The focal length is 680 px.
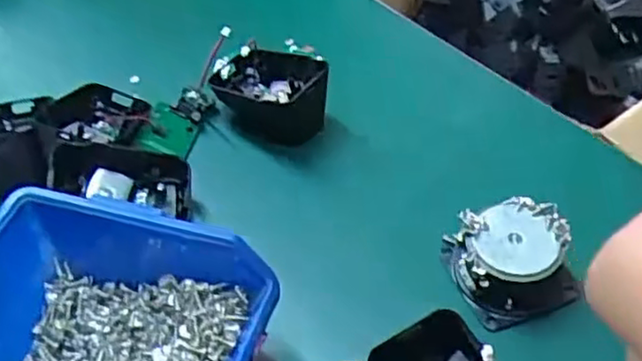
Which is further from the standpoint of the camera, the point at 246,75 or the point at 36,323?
the point at 246,75

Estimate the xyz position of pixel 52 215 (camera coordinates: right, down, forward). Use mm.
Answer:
(-119, 16, 304)

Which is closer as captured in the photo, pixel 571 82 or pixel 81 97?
pixel 81 97

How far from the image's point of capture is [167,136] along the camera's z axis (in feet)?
1.31

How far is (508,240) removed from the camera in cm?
31.4

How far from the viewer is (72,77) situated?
0.86 metres

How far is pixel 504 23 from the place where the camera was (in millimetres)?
812

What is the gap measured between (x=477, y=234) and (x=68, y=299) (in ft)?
0.62

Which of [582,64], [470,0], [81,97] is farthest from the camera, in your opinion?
[470,0]

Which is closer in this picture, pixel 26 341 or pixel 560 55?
pixel 26 341

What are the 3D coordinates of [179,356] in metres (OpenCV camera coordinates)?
(-0.058, 0.071, 0.278)

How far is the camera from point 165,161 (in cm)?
36.2

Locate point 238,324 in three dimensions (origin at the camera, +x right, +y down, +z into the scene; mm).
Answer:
(-34, 60, 283)

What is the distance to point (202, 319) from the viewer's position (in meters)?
0.29

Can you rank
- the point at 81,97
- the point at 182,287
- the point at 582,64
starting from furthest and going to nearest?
the point at 582,64 → the point at 81,97 → the point at 182,287

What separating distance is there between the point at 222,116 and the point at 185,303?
159 mm

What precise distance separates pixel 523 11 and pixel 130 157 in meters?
0.59

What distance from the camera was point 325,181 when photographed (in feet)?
1.30

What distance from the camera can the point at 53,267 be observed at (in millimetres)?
318

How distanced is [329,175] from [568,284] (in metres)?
0.14

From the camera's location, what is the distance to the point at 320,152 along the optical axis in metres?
0.40

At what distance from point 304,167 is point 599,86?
0.48 metres

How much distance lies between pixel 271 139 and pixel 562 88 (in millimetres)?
470
